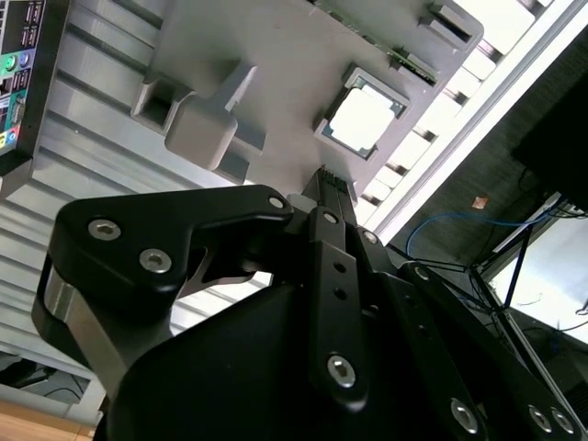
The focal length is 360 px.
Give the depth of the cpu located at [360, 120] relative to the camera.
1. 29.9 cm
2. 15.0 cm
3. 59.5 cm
1. 29.9 cm
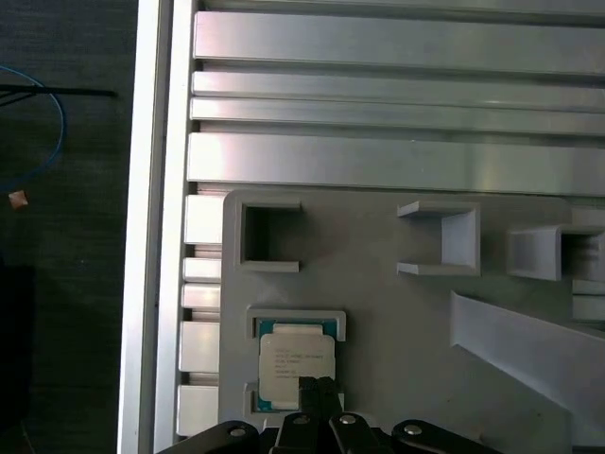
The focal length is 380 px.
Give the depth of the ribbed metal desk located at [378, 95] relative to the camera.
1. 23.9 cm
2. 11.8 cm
1. 23.9 cm
